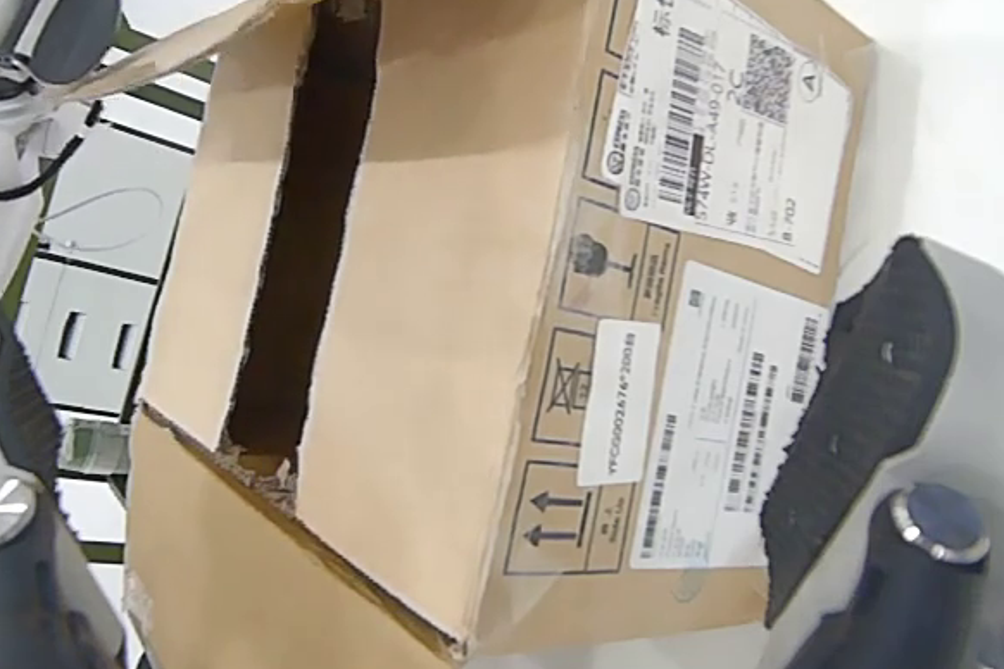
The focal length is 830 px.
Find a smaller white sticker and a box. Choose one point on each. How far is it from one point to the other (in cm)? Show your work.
Smaller white sticker: at (620, 395), depth ≈ 24.6 cm
Box: at (497, 300), depth ≈ 23.7 cm
Difference across the image ≈ 4.8 cm
Depth difference = 24.6 - 23.7 = 0.9 cm
Distance = √(difference across the image² + depth difference²) = √(4.8² + 0.9²) = 4.9 cm
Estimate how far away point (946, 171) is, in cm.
29.7
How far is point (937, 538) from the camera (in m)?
0.070
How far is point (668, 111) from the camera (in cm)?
25.1
